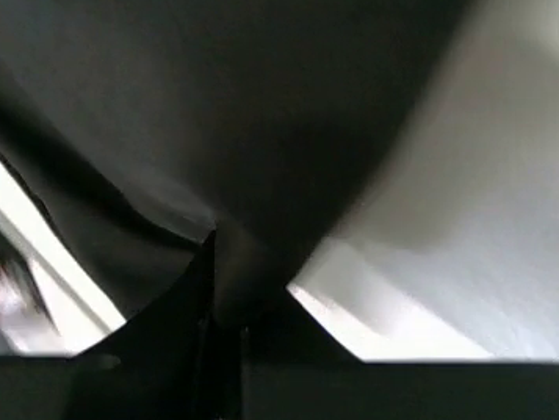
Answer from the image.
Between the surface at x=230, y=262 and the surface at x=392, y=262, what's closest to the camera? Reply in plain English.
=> Between the surface at x=230, y=262 and the surface at x=392, y=262, the one closer to the camera is the surface at x=230, y=262.
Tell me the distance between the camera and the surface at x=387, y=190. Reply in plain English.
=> The camera depth at the surface at x=387, y=190 is 0.132 m.
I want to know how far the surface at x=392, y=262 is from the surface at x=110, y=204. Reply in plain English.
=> The direct distance between the surface at x=392, y=262 and the surface at x=110, y=204 works out to 0.093 m.
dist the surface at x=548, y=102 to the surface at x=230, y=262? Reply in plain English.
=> The distance separating the surface at x=548, y=102 and the surface at x=230, y=262 is roughly 0.063 m.
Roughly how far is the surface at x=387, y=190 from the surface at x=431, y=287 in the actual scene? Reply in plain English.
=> The estimated distance from the surface at x=431, y=287 to the surface at x=387, y=190 is 0.027 m.
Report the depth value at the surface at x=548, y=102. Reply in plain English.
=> The surface at x=548, y=102 lies at roughly 0.092 m from the camera.
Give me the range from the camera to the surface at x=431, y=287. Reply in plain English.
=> The distance between the lens and the surface at x=431, y=287 is 0.142 m.
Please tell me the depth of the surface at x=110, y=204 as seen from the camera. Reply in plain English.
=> The camera is separated from the surface at x=110, y=204 by 0.192 m.
